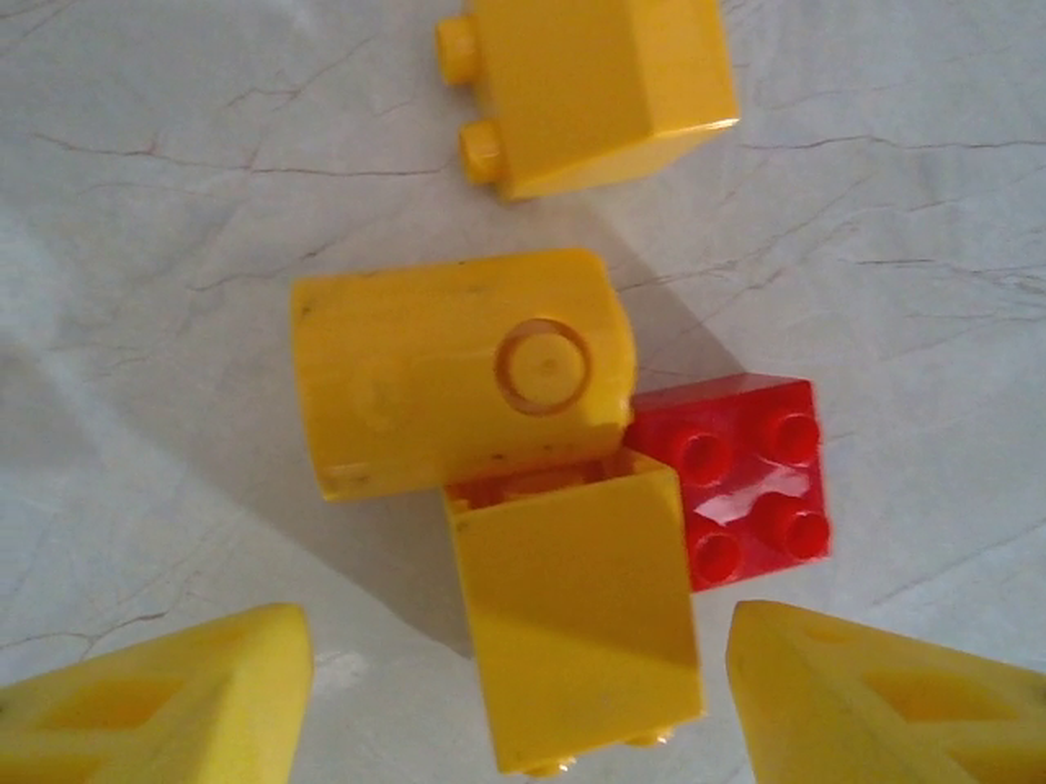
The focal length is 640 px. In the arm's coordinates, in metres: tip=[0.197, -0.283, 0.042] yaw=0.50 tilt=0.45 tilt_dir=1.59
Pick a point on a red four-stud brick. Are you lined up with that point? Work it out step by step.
Red four-stud brick: pixel (752, 484)
Going straight down, the gripper lands at: (519, 636)
Gap right in the picture ~ 0.039 m
Gap up in the picture ~ 0.020 m
Picture right, in the arm's axes = (cos(yaw), sin(yaw)) = (cos(0.50), sin(0.50)) = (0.878, 0.479)
Picture up, in the arm's axes = (-sin(yaw), cos(yaw)) = (-0.479, 0.878)
Move = gap right * picture right + gap up * picture up = 0.039 * (0.878, 0.479) + 0.020 * (-0.479, 0.878) = (0.025, 0.036) m
New position = tip + move = (0.197, -0.283) + (0.025, 0.036) = (0.222, -0.247) m
Length of the move = sqrt(0.025**2 + 0.036**2) = 0.044 m
Lined up (within 0.02 m)? 0.044 >= 0.02, so no
